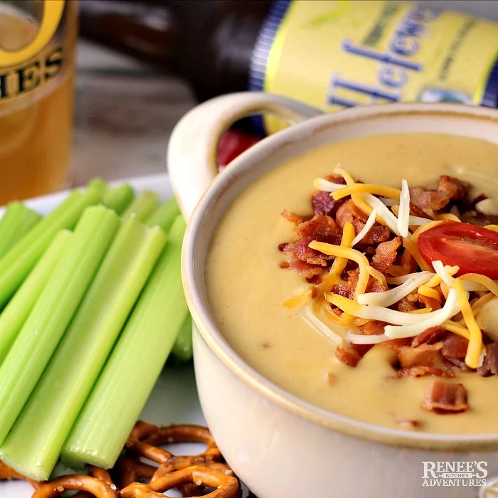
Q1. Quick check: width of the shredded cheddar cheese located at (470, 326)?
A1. That'd be about 0.3cm.

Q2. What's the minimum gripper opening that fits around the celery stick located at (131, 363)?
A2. I'd estimate 1.6cm.

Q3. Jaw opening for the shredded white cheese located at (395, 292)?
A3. I'd estimate 0.4cm.

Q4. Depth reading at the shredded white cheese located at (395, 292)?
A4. Roughly 32.9cm from the viewpoint.

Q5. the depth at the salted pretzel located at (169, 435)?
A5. Approximately 37.9cm.

